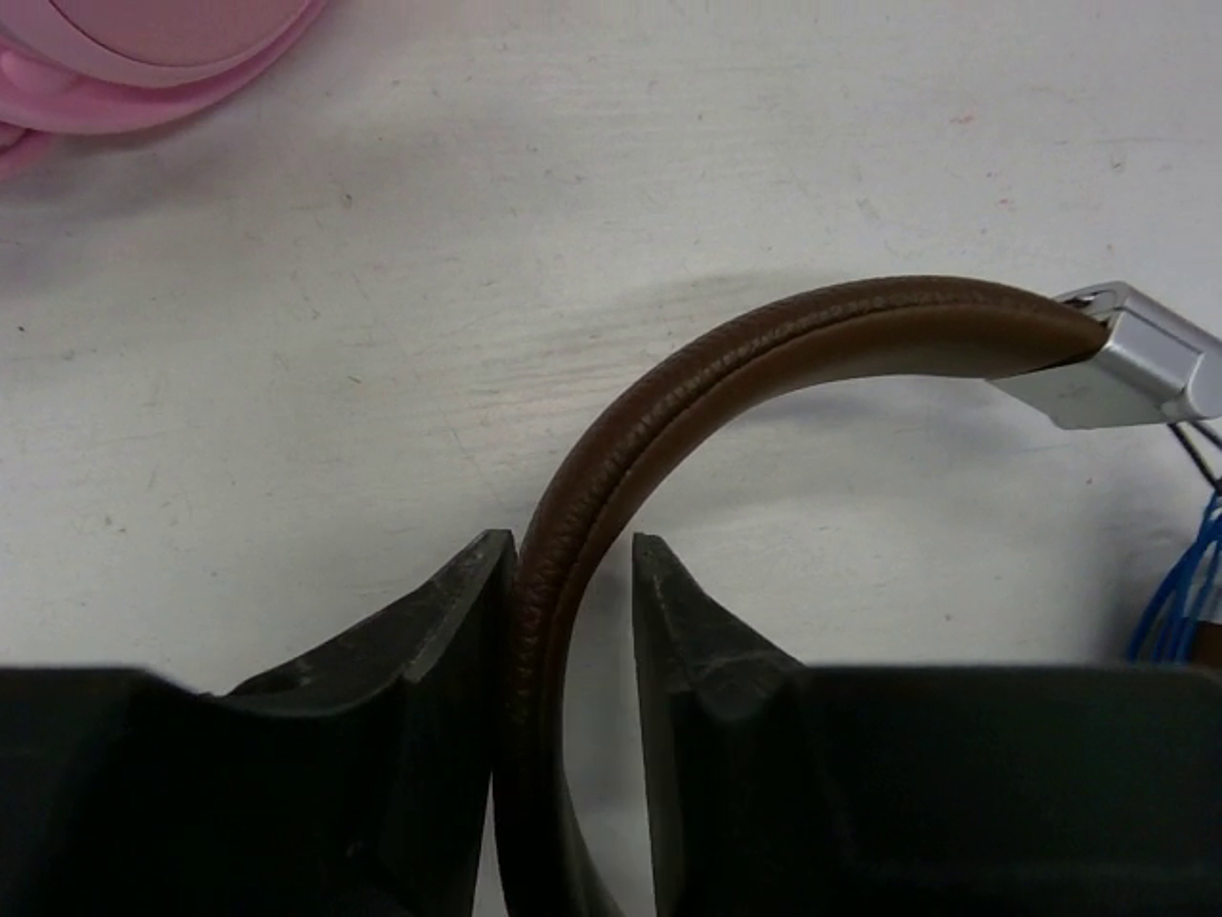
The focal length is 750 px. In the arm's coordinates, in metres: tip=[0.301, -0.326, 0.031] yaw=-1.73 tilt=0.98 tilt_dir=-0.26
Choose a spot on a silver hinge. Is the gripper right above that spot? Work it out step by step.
Silver hinge: pixel (1156, 373)
Going straight down, the gripper lands at: (569, 550)
Offset right in the picture ≈ 0.092 m
Offset up in the picture ≈ 0.029 m
Picture right, in the arm's axes = (cos(yaw), sin(yaw)) = (cos(-1.73), sin(-1.73)) = (-0.159, -0.987)
Picture up, in the arm's axes = (-sin(yaw), cos(yaw)) = (0.987, -0.159)
Move = offset right × picture right + offset up × picture up = 0.092 × (-0.159, -0.987) + 0.029 × (0.987, -0.159) = (0.014, -0.095) m
Goal = tip + move = (0.301, -0.326) + (0.014, -0.095) = (0.315, -0.421) m
Distance to move = √(0.014² + (-0.095)²) = 0.096 m
Lined up (within 0.02 m)? 0.096 ≥ 0.02, so no
